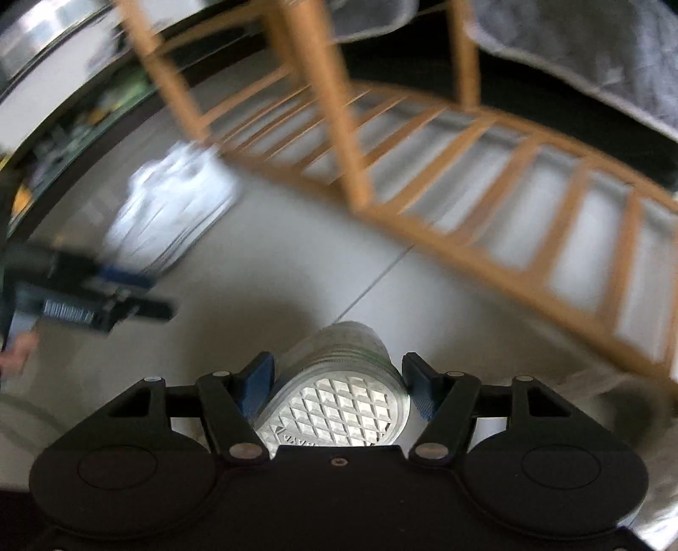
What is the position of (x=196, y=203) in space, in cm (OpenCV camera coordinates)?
(-18.5, -10.4, 36.5)

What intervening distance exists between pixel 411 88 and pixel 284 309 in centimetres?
42.6

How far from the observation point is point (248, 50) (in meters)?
0.966

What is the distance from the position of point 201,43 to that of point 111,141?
1.660ft

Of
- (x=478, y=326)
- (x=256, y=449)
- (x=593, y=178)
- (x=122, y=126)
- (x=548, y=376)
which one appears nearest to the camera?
(x=256, y=449)

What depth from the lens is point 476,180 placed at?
33.6 cm

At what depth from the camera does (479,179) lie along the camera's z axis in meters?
0.334

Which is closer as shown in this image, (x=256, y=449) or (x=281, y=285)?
(x=256, y=449)

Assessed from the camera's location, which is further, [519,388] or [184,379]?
[184,379]

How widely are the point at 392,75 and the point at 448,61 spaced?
12.6 cm

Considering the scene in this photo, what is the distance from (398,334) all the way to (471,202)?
17.3cm

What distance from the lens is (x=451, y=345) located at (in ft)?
0.778

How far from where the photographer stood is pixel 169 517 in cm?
3.5

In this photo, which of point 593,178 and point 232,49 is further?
point 232,49

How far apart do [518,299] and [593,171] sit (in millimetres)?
206

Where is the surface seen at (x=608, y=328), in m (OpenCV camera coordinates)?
(0.185, 0.030, 0.161)

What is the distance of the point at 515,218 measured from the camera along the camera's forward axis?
291 mm

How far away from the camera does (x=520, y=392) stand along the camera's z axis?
76mm

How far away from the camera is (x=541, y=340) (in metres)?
0.216

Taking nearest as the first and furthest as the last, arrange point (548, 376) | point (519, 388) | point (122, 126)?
point (519, 388)
point (548, 376)
point (122, 126)

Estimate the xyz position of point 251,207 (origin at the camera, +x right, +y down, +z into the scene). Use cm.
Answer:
(-12.3, -10.5, 41.2)

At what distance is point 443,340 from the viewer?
9.54 inches

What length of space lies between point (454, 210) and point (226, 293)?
26.4 centimetres
